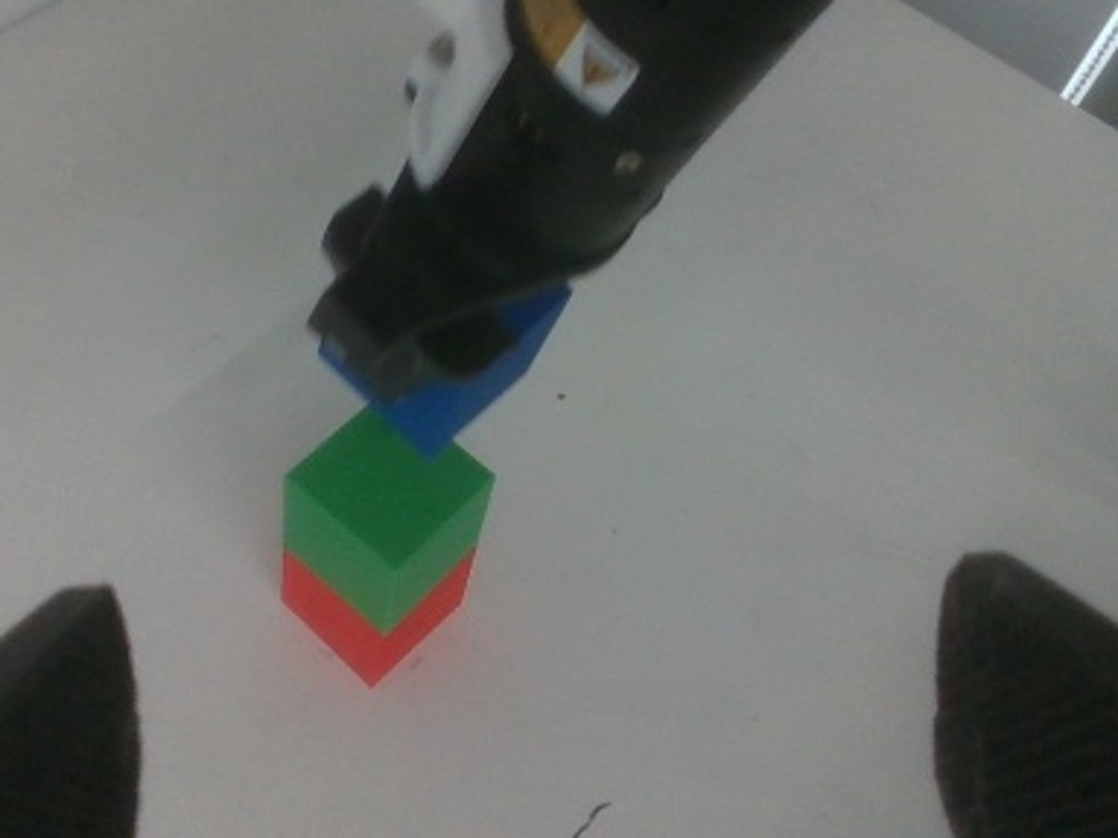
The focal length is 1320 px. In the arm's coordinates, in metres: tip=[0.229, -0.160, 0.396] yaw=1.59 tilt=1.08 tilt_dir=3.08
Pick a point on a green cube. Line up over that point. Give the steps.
Green cube: at (386, 509)
Going straight down, the gripper lands: below the image
Gap right in the image ≈ -0.006 m
Gap up in the image ≈ 0.174 m
Image right, in the arm's axes = (cos(yaw), sin(yaw)) = (cos(1.59), sin(1.59)) = (-0.019, 1.000)
Image up, in the arm's axes = (-sin(yaw), cos(yaw)) = (-1.000, -0.019)
Move = gap right * image right + gap up * image up = -0.006 * (-0.019, 1.000) + 0.174 * (-1.000, -0.019) = (-0.174, -0.009) m
Target = tip + move = (0.229, -0.160) + (-0.174, -0.009) = (0.055, -0.169) m
Length of the move = sqrt((-0.174)^2 + (-0.009)^2) = 0.174 m
Lined up before the move (within 0.02 m)? 0.174 >= 0.02, so no
